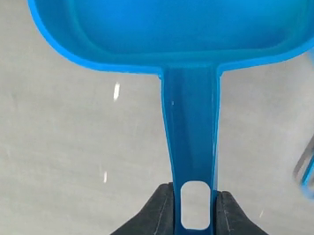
farther from viewpoint the spot at pixel x=141, y=41 vs the spot at pixel x=156, y=136: The spot at pixel x=156, y=136.
distance the spot at pixel x=193, y=203 to the spot at pixel x=190, y=35: 15 centimeters.
nearer item, the spot at pixel x=195, y=61 vs the spot at pixel x=193, y=203: The spot at pixel x=195, y=61.
est. distance the spot at pixel x=260, y=129 to the spot at pixel x=44, y=173: 16 centimeters.
est. distance the spot at pixel x=195, y=61 to the spot at pixel x=156, y=136: 13 centimeters.
the spot at pixel x=190, y=35 depth from viewpoint: 12 centimeters.
camera depth of the spot at pixel x=260, y=129: 23 centimeters.
